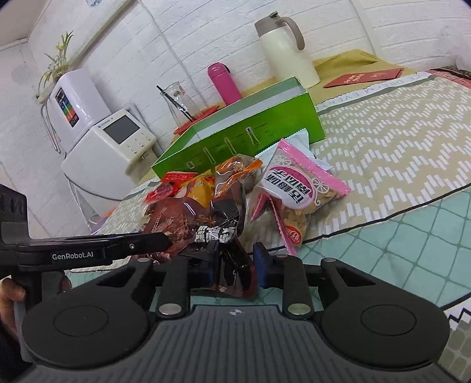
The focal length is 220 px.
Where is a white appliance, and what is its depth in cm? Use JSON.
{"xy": [113, 154], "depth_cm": 72.6}
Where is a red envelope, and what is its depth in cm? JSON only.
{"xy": [390, 73], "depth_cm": 35.6}
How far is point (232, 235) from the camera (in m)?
0.143
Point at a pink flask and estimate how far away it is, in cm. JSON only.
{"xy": [218, 72], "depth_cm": 64.1}
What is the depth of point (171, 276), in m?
0.074
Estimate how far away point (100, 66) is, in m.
0.747
